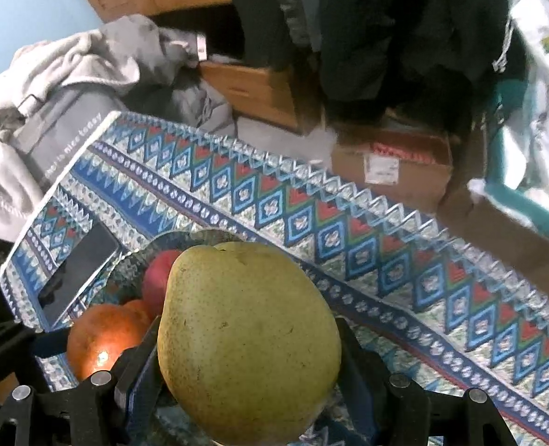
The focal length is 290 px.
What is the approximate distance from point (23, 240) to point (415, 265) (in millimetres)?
587

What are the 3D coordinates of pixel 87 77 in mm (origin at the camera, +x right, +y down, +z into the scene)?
(-323, -273, 391)

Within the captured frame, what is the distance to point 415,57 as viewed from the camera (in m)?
0.39

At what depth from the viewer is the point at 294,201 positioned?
0.30 m

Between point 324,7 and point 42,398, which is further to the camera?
point 324,7

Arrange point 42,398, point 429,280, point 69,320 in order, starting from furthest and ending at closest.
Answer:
point 69,320 → point 429,280 → point 42,398

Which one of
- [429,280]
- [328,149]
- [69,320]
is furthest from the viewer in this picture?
[328,149]

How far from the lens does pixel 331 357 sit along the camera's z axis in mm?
76

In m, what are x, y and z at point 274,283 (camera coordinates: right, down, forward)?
(0.000, 0.017, 0.079)

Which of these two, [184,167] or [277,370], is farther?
[184,167]

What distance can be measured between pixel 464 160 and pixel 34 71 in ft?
2.70

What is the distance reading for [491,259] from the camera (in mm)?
212

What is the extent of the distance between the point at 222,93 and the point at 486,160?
29.69 inches

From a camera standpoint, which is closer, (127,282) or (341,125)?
(127,282)

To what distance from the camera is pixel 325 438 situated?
0.17 metres

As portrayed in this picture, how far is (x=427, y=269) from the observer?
0.717ft

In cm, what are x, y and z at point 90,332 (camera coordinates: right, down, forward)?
(-11.0, 6.4, 13.8)

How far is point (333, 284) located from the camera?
0.844 ft

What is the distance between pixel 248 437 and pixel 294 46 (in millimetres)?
544

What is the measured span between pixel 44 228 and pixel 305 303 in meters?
0.49

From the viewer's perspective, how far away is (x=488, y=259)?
212 mm

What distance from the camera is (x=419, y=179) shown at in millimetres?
553

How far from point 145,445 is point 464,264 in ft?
1.15
